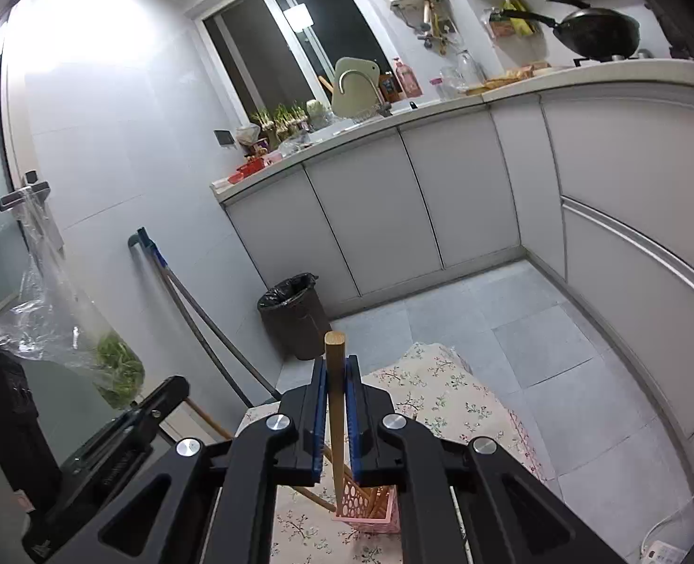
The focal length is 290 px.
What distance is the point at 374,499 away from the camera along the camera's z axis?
295 millimetres

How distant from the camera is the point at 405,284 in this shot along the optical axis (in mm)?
1303

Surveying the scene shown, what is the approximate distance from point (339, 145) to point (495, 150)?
0.640 metres

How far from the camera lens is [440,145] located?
1.011m

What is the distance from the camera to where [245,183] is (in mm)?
1106

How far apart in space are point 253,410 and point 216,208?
0.844 meters

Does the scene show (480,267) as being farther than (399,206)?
Yes

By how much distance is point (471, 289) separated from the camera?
1.198 meters

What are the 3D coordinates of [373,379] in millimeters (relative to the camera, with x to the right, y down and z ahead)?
(57, 205, 584)

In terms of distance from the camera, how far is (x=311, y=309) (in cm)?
114.1

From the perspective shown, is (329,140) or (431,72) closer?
(329,140)

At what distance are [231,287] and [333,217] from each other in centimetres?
50.0

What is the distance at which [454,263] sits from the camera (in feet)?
4.083

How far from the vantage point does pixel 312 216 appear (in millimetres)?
1179

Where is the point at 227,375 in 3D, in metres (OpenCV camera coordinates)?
(-0.352, 0.275, 0.772)

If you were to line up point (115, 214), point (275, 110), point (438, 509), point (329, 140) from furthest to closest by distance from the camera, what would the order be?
point (275, 110), point (329, 140), point (115, 214), point (438, 509)

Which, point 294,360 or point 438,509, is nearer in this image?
point 438,509

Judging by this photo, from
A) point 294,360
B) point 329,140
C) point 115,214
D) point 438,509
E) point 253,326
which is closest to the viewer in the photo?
point 438,509

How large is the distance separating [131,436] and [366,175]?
112.6cm

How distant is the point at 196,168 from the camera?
40.95 inches

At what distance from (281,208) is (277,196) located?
55 millimetres

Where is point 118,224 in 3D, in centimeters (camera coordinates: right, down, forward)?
(-62.3, -16.8, 60.1)

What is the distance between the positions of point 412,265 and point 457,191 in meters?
0.380
